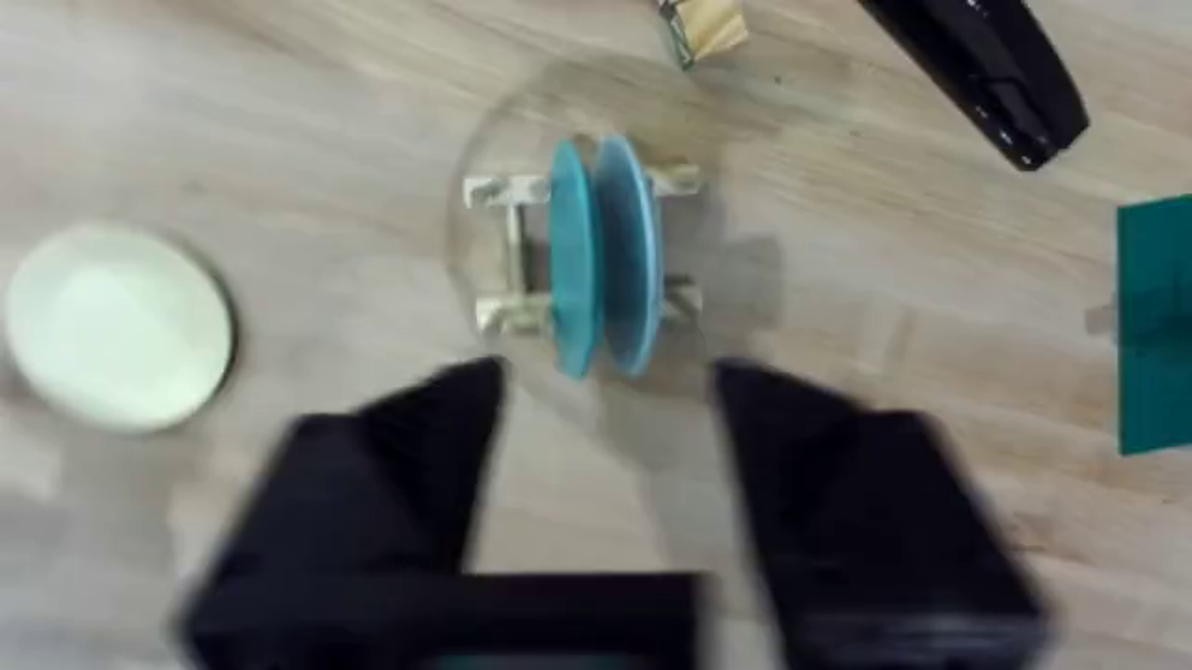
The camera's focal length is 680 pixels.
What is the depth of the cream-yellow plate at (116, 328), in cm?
39.5
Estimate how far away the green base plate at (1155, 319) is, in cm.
43.2
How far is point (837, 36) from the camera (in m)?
0.370
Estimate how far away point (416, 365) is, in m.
0.395
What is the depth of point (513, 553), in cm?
42.6
